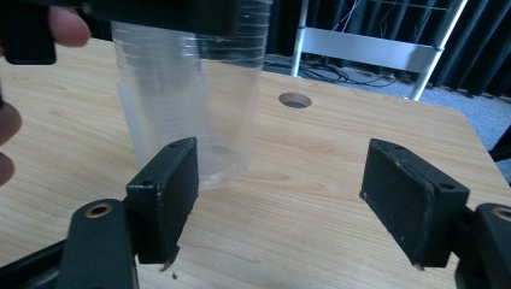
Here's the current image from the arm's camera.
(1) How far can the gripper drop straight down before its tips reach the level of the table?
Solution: 0.114 m
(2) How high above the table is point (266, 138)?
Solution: 0.000 m
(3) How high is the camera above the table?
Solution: 0.187 m
